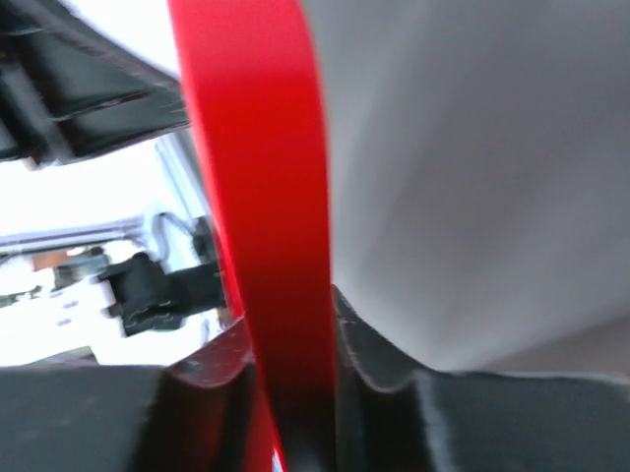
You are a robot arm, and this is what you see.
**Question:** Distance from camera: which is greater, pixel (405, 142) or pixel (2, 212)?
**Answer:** When pixel (405, 142) and pixel (2, 212) are compared by camera distance, the farther is pixel (2, 212).

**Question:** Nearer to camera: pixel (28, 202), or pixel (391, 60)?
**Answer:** Between pixel (391, 60) and pixel (28, 202), the nearer to the camera turns out to be pixel (391, 60).

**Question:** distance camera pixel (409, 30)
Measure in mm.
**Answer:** The distance from the camera to pixel (409, 30) comes out to 250mm.

